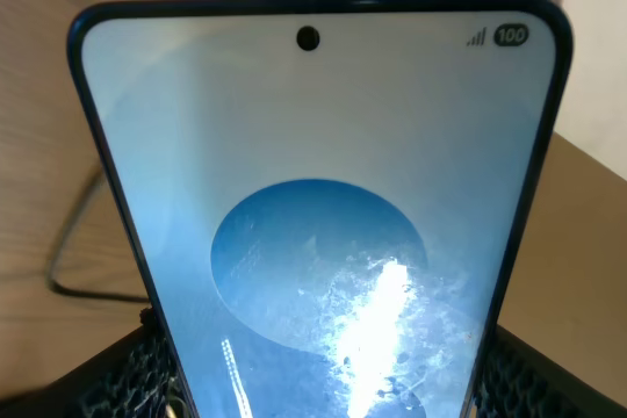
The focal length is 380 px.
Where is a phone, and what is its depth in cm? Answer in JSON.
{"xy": [321, 132], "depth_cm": 6.5}
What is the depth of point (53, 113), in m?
0.210
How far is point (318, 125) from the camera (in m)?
0.065
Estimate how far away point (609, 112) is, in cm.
65.9
